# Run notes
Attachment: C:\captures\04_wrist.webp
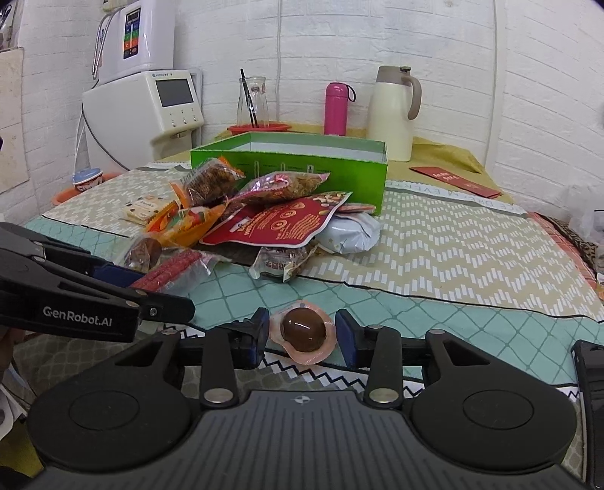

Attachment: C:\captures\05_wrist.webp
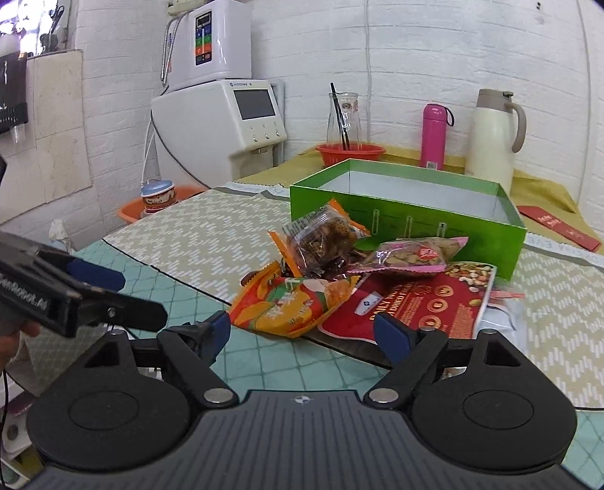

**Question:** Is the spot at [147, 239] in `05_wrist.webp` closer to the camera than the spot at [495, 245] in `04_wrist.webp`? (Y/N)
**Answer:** N

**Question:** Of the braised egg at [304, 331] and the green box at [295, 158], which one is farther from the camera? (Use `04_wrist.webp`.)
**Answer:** the green box

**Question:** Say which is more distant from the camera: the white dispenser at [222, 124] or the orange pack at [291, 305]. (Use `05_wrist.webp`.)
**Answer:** the white dispenser

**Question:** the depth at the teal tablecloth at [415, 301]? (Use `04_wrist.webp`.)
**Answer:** about 8.2 inches

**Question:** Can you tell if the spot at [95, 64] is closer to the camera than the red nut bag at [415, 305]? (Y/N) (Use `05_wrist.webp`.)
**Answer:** N

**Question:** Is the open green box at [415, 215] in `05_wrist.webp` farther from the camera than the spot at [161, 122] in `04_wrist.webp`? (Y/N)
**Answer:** N

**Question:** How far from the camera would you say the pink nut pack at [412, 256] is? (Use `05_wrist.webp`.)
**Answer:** about 8.1 inches

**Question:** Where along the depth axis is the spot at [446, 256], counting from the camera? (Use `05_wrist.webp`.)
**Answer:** about 8.6 inches

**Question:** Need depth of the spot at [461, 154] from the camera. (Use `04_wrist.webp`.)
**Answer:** about 27.6 inches

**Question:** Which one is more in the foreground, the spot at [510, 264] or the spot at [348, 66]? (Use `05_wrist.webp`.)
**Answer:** the spot at [510, 264]

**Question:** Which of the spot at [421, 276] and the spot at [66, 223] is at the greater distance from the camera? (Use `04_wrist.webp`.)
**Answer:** the spot at [66, 223]

